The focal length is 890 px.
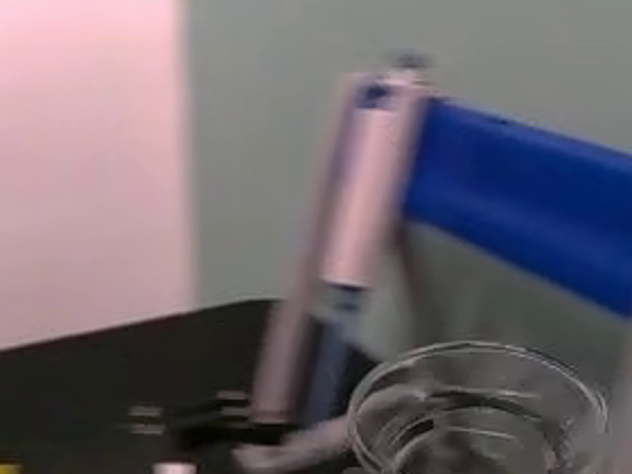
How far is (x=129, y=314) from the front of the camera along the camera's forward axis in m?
1.181

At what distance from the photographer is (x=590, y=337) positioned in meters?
0.548

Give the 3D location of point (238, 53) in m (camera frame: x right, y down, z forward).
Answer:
(-0.080, -0.194, 0.951)

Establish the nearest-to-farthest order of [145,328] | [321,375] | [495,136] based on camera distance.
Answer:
[495,136]
[321,375]
[145,328]

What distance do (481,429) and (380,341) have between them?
62.1cm

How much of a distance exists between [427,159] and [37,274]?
734mm

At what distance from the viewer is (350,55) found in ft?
2.463

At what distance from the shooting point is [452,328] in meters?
0.683

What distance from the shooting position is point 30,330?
3.722ft

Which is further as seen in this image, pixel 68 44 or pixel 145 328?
pixel 68 44

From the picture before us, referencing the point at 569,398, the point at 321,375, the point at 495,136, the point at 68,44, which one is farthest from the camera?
the point at 68,44

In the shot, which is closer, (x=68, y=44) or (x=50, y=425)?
(x=50, y=425)

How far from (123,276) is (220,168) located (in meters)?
0.215

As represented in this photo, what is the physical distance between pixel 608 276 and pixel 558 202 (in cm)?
4.8

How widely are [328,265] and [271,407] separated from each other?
0.408ft

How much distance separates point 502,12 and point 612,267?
0.248 m

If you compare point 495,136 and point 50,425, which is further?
point 50,425

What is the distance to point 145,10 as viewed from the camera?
1.056 metres

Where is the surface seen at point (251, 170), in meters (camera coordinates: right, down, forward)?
(-0.066, -0.072, 0.971)

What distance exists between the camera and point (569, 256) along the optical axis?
1.329 feet

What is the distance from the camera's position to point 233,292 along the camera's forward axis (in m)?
1.073

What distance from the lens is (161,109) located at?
1.106m

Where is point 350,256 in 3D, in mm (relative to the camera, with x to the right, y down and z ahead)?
(21, 11, 512)
